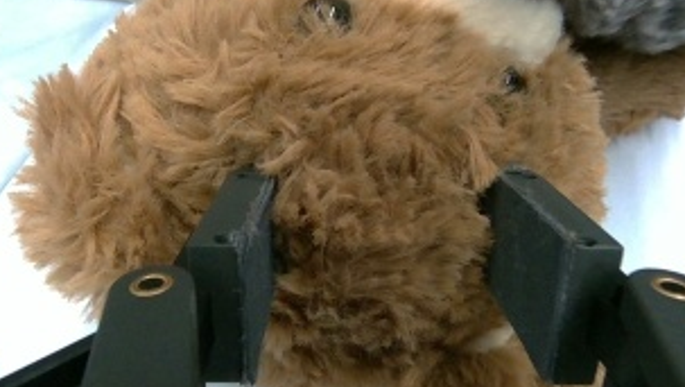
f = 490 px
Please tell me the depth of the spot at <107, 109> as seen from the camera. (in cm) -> 9.8 centimetres from the camera.
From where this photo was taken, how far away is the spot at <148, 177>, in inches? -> Looks like 3.8 inches.
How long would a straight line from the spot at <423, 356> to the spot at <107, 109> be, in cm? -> It comes to 8.1 centimetres.
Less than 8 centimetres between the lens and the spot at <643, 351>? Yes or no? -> yes
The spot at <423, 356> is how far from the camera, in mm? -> 100 millimetres, roughly.
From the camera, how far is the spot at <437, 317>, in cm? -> I'd estimate 9.7 centimetres.
